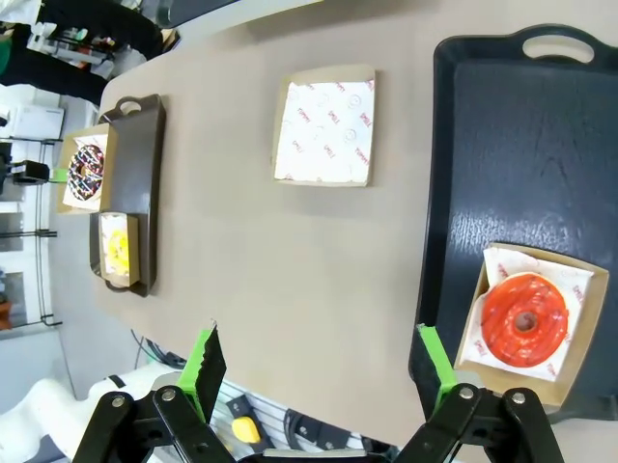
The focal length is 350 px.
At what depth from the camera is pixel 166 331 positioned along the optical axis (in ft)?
2.032

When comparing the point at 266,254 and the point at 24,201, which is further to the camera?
the point at 24,201

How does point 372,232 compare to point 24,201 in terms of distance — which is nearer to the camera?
point 372,232

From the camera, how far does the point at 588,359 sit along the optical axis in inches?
10.78

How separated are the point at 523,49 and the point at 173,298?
651 mm

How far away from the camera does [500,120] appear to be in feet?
1.035

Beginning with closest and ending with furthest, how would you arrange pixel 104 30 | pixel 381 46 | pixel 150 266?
pixel 381 46 < pixel 150 266 < pixel 104 30

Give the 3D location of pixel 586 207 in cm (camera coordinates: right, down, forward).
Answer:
(27.3, -3.2, 27.4)

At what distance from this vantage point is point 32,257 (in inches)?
114.31

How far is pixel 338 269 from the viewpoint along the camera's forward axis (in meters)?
0.426

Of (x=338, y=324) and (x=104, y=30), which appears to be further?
(x=104, y=30)

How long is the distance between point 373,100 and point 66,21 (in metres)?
2.022

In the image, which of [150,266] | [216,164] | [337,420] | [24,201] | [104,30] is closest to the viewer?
[337,420]

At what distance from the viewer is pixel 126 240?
617mm

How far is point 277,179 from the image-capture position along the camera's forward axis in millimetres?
454

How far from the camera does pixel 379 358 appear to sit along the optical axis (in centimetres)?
40.3

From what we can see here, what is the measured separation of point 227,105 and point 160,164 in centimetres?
18.9

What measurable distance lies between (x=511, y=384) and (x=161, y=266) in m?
0.587

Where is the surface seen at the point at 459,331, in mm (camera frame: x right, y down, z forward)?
(158, 100, 349)

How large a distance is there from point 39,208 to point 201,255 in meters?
3.695

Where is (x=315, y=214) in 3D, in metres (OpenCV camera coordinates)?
(0.002, -0.031, 0.438)

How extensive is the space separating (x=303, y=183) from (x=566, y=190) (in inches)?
11.92

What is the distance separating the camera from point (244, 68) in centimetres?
48.8
